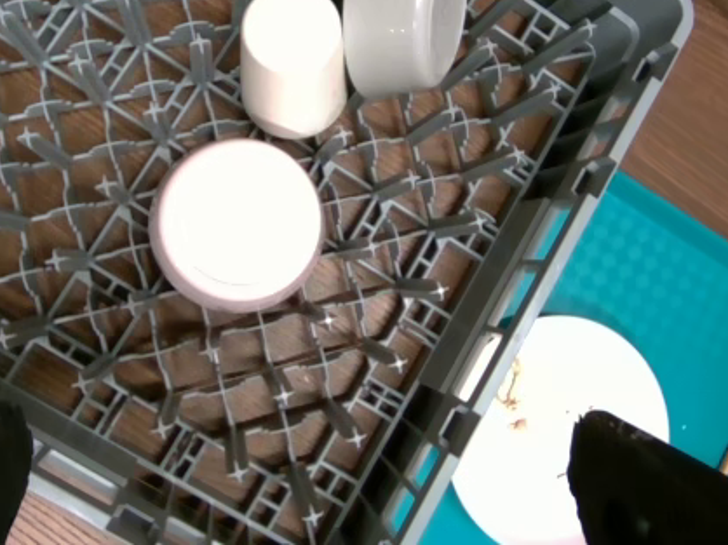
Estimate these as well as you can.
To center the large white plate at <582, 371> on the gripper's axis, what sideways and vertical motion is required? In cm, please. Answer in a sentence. Go 22.6 cm to the right and 22.9 cm down.
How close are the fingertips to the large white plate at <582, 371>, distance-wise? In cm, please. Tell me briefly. About 43.2 cm.
